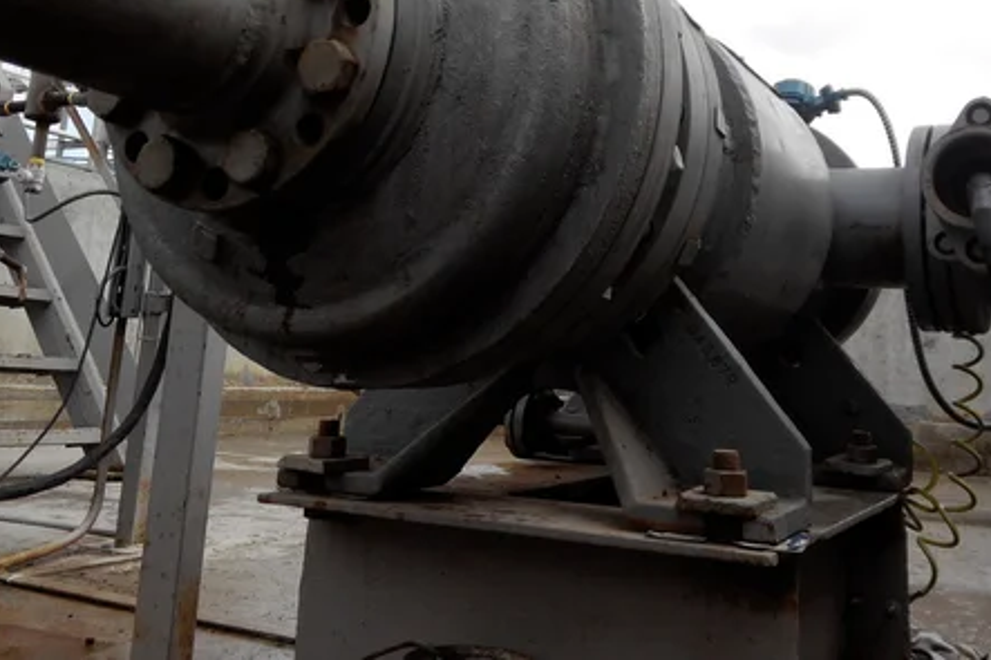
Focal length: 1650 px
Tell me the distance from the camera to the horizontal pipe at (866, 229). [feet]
6.0 ft
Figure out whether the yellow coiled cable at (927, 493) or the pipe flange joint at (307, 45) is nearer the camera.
the pipe flange joint
